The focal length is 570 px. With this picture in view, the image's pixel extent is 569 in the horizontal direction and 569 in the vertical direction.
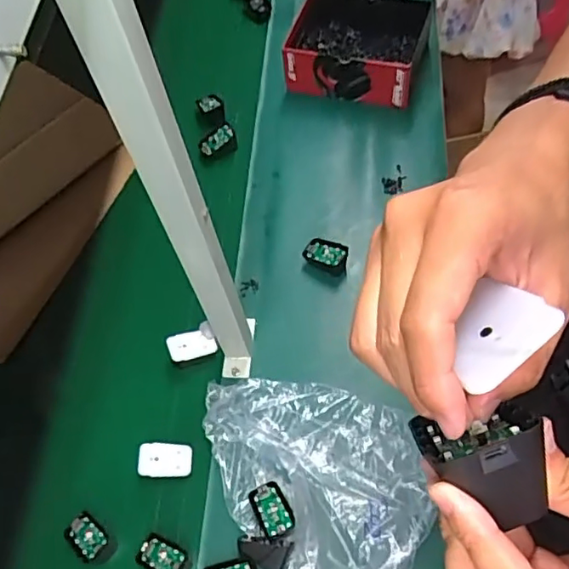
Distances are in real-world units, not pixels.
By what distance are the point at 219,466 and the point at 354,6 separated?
90.3 cm

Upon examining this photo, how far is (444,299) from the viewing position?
201mm

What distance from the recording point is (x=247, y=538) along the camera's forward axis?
0.682m

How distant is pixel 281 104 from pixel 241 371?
547 millimetres

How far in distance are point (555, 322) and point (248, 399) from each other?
2.062 feet

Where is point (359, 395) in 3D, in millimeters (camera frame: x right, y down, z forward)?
(104, 155, 775)

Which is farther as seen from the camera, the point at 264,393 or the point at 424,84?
the point at 424,84

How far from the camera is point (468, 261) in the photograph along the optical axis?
20.3 centimetres

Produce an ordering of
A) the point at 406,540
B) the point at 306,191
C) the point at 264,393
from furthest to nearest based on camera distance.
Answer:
1. the point at 306,191
2. the point at 264,393
3. the point at 406,540

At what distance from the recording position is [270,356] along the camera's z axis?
2.708 feet

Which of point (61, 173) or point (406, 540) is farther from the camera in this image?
point (61, 173)

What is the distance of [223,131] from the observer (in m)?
1.056

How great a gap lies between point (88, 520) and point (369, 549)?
0.366 m

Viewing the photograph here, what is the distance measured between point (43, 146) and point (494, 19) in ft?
3.059

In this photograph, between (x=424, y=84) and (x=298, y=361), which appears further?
(x=424, y=84)

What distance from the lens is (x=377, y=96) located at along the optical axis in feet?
3.509

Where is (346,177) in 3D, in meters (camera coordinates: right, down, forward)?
(0.108, -0.181, 1.011)

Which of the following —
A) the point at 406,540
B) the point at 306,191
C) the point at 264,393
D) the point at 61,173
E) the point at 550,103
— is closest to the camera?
the point at 550,103

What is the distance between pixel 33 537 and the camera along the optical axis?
70.3cm

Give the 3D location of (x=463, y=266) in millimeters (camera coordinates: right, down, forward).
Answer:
(63, -6, 203)

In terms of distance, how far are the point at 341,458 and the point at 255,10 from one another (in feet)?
3.208

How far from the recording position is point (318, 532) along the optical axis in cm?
67.8

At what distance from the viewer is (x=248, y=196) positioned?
0.996 m
